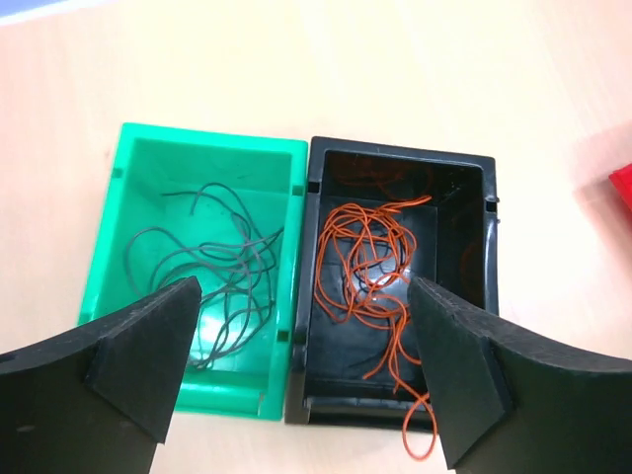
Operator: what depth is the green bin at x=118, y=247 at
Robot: 0.257 m
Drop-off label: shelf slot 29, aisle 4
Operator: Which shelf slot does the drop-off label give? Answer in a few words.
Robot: Shelf slot 29
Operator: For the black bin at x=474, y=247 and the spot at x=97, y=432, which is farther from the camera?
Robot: the black bin at x=474, y=247
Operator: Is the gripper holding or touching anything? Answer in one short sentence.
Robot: The gripper doesn't appear to be holding anything; its jaws are open over the bins.
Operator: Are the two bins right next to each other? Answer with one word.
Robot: Yes
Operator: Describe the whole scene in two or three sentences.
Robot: Two open bins, one green and one black, sit side by side on a pale surface. The green bin holds loose dark grey cords, and the black bin holds a tangled orange-red cord with a loop hanging over its edge. Two dark gripper fingers reach in from the bottom corners, and part of a red object shows at the right edge.
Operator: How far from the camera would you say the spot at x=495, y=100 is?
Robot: 0.344 m
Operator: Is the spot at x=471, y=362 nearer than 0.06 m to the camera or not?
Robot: no
